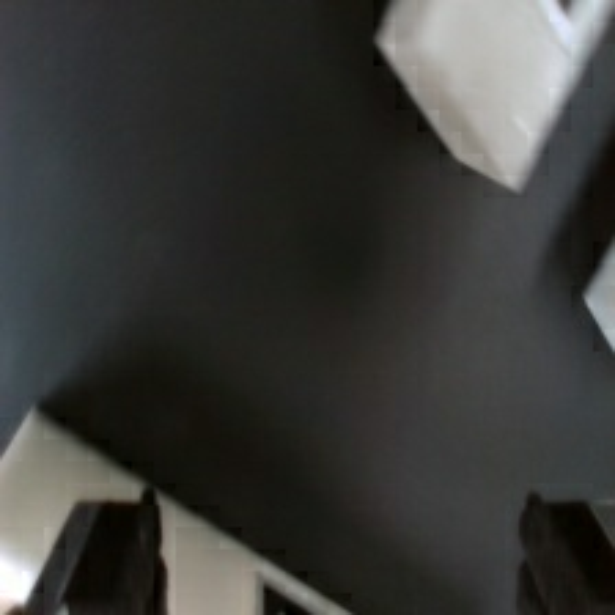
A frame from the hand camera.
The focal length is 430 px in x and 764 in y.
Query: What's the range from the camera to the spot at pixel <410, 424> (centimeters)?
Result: 14 centimeters
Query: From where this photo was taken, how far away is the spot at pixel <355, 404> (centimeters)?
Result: 13 centimeters
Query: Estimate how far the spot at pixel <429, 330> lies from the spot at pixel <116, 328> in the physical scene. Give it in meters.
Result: 0.09 meters
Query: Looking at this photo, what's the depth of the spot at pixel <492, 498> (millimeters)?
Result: 144 millimeters
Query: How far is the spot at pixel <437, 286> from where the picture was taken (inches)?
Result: 5 inches
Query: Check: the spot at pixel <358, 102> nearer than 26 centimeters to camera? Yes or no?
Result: yes
